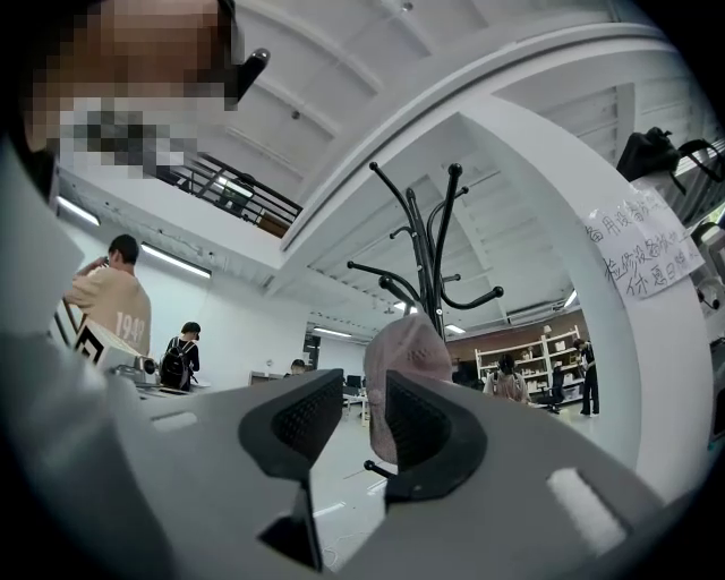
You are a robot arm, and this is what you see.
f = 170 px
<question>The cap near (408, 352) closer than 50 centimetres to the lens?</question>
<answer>yes</answer>
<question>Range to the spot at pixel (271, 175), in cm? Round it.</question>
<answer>356 centimetres</answer>
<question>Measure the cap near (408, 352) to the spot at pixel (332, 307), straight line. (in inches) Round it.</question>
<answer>140 inches</answer>
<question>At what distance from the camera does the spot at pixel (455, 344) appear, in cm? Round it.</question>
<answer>407 centimetres</answer>
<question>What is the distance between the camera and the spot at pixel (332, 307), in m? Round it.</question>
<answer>3.65 metres</answer>
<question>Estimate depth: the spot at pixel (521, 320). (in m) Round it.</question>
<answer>3.06 metres</answer>
